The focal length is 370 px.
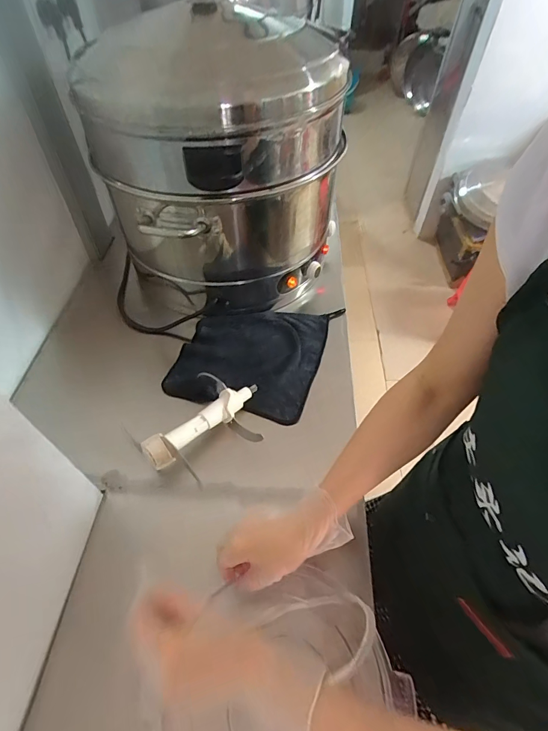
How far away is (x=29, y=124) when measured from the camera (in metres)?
0.68

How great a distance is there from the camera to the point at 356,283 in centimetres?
218.0

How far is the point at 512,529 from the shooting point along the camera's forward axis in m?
0.29

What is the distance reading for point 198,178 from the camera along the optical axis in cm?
58.9

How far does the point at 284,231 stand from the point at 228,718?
0.72 m

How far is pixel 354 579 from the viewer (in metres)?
0.51

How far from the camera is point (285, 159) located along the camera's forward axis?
2.104 ft

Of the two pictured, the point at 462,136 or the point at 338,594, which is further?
the point at 462,136

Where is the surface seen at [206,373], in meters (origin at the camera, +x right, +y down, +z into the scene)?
(-0.126, 0.016, 0.680)

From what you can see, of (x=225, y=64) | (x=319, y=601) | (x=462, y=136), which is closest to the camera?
(x=319, y=601)

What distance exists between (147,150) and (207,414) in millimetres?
441

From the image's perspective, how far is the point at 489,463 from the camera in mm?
307

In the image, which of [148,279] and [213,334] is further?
[148,279]

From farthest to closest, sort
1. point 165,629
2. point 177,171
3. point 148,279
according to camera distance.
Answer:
point 148,279 → point 177,171 → point 165,629

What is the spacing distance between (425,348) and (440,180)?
103.6 cm

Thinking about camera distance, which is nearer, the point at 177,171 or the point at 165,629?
the point at 165,629

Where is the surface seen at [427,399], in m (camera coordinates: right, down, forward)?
(0.166, 0.038, 0.414)

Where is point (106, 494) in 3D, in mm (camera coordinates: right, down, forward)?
(-270, 208, 583)

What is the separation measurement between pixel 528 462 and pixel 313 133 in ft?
2.03

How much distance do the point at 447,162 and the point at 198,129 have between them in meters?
1.98

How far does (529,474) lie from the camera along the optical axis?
27.2cm

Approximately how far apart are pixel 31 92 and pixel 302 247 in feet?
1.79

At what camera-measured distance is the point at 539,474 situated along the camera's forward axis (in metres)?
0.27
